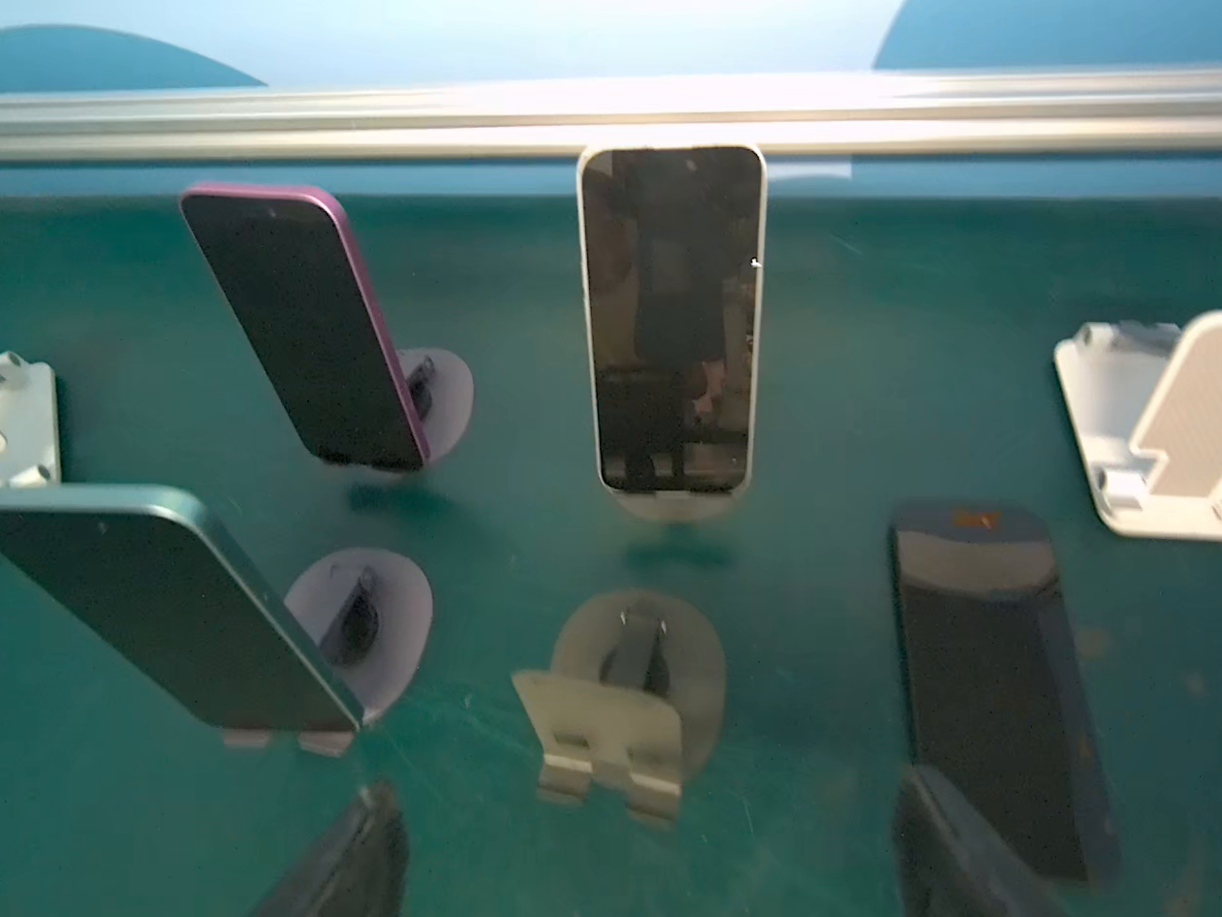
Dragging the mouse pointer from the dark phone at pixel (987,640) to the light-edged phone at pixel (128,551) in this image, which way would it move, left or right? -> Left.
Suppose the planner mirrors the frame horizontally. Which side, left or right, holds the white stand at pixel (1194,401)? -> Left.
If the gripper were directly over the purple-edged phone at pixel (276,239) but should be over the dark phone at pixel (987,640), which way should it shift to correct the error, left or right? -> Right.
